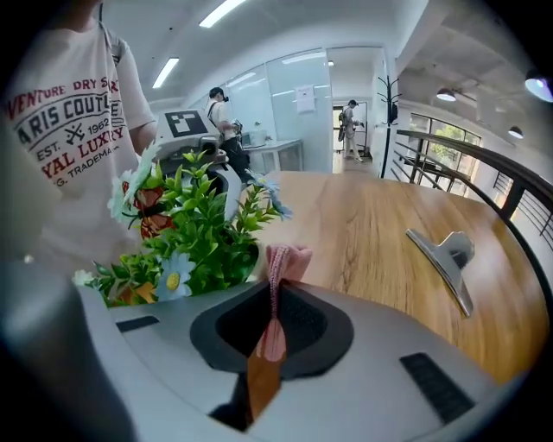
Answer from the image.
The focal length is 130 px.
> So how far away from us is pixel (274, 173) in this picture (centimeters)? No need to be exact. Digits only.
55
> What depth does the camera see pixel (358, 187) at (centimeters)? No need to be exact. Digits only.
35
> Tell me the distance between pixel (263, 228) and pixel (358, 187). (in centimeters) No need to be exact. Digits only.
30
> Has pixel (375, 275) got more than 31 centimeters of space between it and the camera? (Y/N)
N
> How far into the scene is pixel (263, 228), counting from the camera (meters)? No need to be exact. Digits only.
0.27
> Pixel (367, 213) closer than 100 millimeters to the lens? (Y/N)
N
